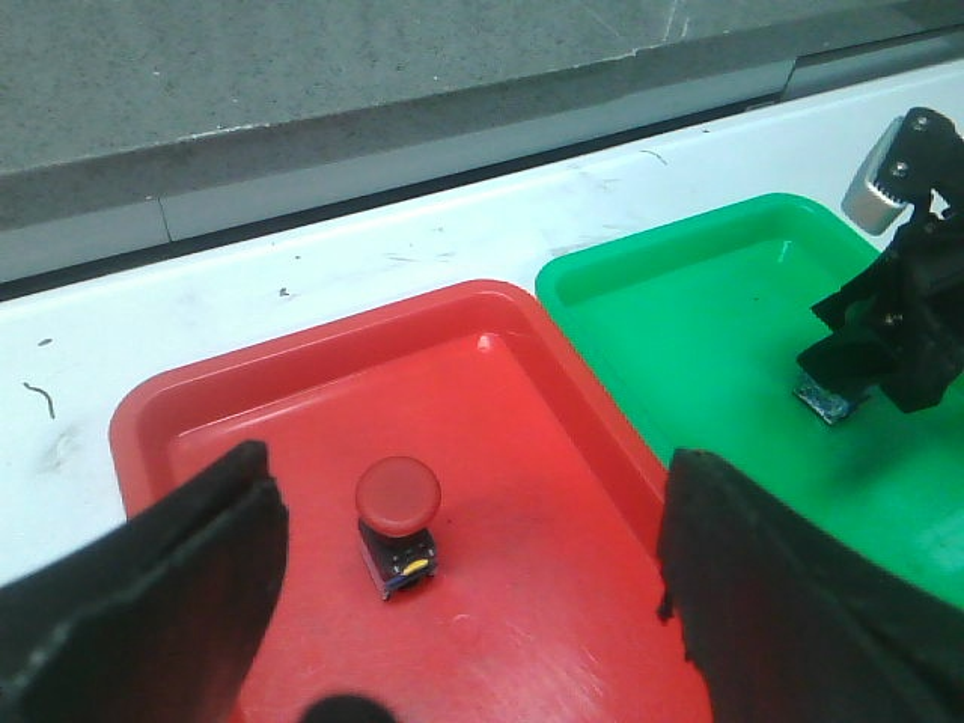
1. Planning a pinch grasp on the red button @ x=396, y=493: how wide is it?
about 3.7 centimetres
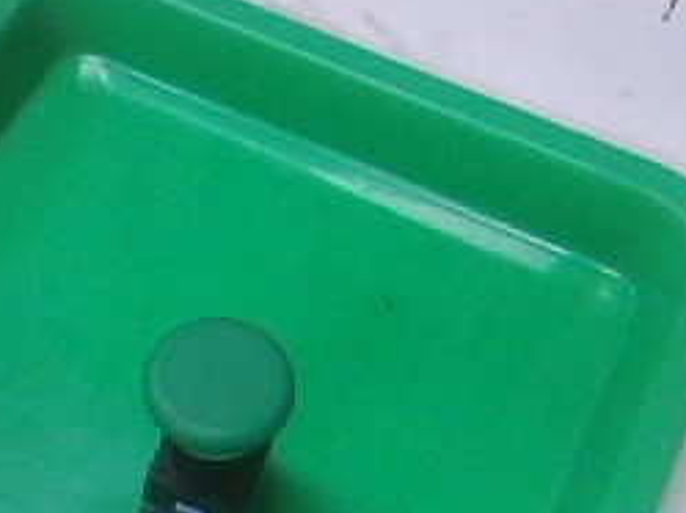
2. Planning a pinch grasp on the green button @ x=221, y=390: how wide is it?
about 3.6 centimetres
